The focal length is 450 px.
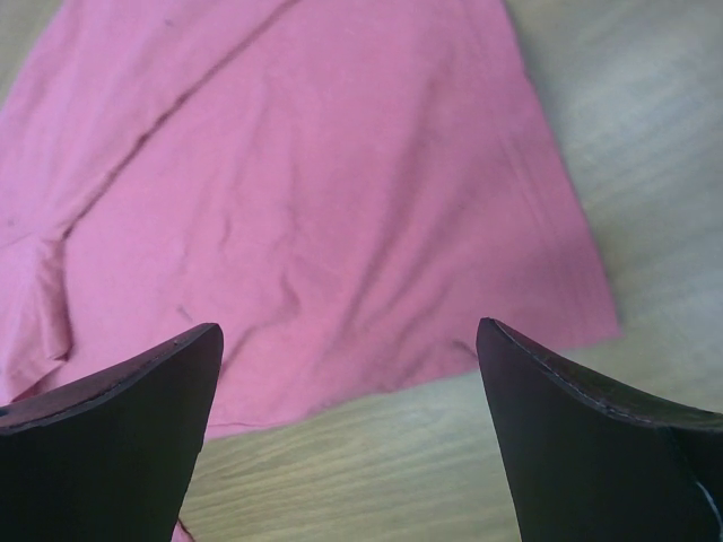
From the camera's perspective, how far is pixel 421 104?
226mm

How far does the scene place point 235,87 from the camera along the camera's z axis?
28.0 centimetres

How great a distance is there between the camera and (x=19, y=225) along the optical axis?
1.400ft

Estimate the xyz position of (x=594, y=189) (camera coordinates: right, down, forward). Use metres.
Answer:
(0.102, -0.037, 0.195)

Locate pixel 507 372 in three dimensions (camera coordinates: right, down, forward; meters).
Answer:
(0.039, 0.026, 0.120)

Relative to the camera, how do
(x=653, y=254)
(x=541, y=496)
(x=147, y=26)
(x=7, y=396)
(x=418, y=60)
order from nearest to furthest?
(x=541, y=496), (x=653, y=254), (x=418, y=60), (x=147, y=26), (x=7, y=396)

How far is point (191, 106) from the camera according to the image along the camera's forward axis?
0.985ft

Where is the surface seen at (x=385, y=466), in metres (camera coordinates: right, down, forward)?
(0.013, 0.117, 0.269)

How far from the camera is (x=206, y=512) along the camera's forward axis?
357 mm

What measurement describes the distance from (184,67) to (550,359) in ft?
0.983

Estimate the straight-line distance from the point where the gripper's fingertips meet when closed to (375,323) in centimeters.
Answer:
10.9

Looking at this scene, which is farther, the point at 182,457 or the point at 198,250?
the point at 198,250

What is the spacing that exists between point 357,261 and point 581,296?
4.62 inches

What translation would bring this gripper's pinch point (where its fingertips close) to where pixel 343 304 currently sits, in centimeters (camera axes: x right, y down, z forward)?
(-0.7, -0.1, 11.6)

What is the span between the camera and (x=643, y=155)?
7.28 inches

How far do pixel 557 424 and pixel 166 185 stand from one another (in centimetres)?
31.0

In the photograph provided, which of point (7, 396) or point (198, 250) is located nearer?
point (198, 250)

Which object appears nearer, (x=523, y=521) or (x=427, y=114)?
(x=523, y=521)

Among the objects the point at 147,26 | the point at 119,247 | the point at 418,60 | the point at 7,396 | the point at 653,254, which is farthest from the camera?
the point at 7,396

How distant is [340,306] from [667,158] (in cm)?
17.6

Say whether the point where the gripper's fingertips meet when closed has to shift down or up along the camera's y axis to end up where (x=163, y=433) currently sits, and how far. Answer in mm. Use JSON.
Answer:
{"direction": "down", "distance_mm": 19}

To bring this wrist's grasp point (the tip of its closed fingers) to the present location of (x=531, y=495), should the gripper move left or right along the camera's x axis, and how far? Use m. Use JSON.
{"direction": "right", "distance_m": 0.045}

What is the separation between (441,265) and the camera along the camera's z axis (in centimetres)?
23.4

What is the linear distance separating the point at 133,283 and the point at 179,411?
10.99 inches

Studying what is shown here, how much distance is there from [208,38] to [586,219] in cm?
25.2

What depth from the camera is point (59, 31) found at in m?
0.355

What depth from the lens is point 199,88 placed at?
0.296 m
